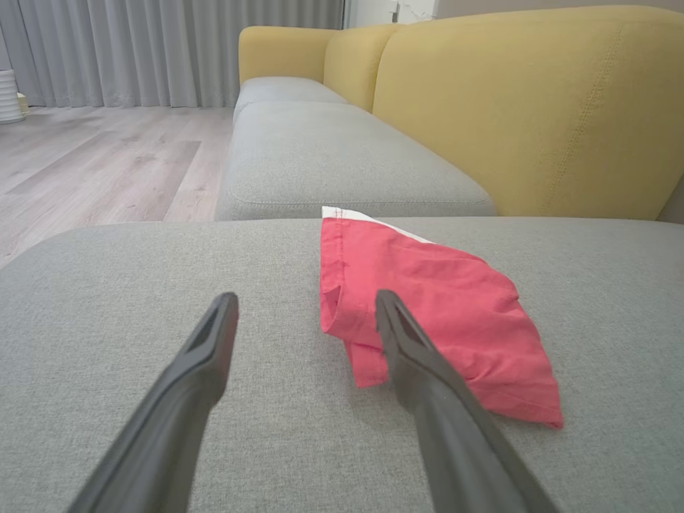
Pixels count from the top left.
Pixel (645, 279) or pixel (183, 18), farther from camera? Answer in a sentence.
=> Pixel (183, 18) is the more distant one.
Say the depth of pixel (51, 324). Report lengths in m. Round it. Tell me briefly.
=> Maybe 0.3 metres.
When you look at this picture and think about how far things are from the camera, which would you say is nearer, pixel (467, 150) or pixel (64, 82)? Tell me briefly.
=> Going with pixel (467, 150).
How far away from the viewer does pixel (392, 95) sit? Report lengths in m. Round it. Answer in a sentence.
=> It's roughly 1.4 metres from the lens.
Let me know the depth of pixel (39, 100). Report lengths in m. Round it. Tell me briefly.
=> 3.0 metres from the camera.
